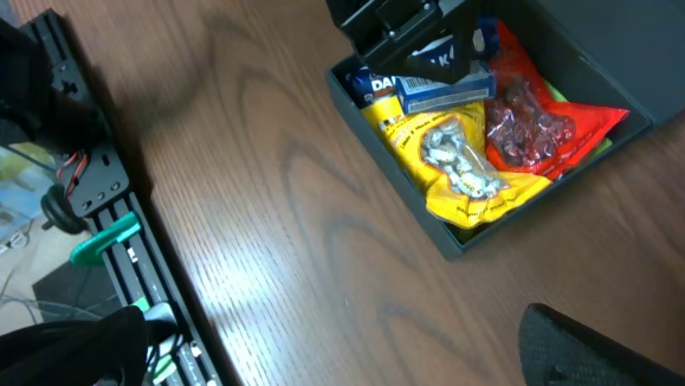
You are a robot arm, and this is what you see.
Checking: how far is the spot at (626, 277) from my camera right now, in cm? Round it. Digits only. 35
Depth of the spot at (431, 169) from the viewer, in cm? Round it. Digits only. 33
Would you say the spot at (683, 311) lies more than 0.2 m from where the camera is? yes
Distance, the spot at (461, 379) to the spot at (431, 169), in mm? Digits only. 188
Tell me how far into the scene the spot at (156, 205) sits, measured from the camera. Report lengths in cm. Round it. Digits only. 42
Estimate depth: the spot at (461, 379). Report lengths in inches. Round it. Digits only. 13
